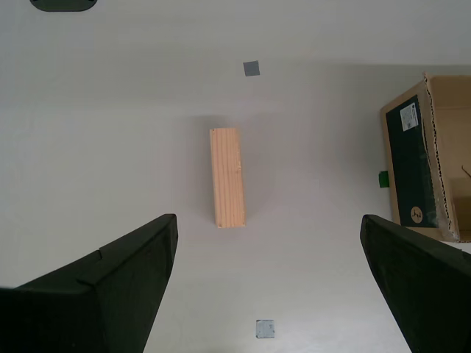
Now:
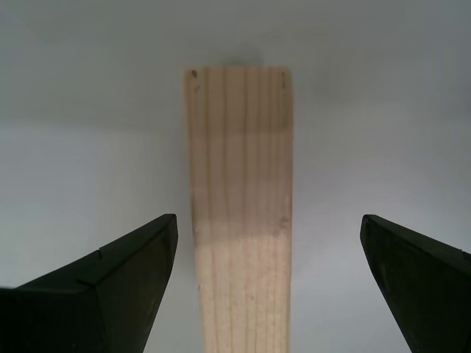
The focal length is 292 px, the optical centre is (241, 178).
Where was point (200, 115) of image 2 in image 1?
[214, 140]
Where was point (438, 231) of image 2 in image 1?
[309, 194]
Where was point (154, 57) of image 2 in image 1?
[195, 133]
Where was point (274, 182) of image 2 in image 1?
[235, 157]
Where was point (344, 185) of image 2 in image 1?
[267, 176]
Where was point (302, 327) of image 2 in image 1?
[258, 245]
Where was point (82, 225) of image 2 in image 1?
[162, 197]
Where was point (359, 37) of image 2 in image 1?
[264, 124]
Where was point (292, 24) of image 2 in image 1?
[241, 121]
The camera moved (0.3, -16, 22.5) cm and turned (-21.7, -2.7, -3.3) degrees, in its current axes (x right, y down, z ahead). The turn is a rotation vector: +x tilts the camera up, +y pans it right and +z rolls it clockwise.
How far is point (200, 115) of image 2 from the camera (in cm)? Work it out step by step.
Same point in image 1: (214, 140)
Lens distortion: small
With the camera's turn undone = (214, 140) rotated by (21.7, 2.7, 3.3) degrees = (231, 14)
Shift in y = 14 - 115 = -101 px
Pixels from centre = 14 - 178 = -164 px
Depth = (focal length × move down - pixels from centre × move ahead) / shift = (292 × (-16) - (-164) × 22.5) / (-101) = (-4672 - (-3690)) / (-101) = -982 / (-101) = 9.7 cm
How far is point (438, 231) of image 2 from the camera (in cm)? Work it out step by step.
Same point in image 1: (309, 194)
Lens distortion: small
With the camera's turn undone = (309, 194) rotated by (21.7, 2.7, 3.3) degrees = (330, 84)
Shift in y = 84 - 231 = -147 px
Pixels from centre = 84 - 178 = -94 px
Depth = (focal length × move down - pixels from centre × move ahead) / shift = (292 × (-16) - (-94) × 22.5) / (-147) = (-4672 - (-2115)) / (-147) = -2557 / (-147) = 17.4 cm
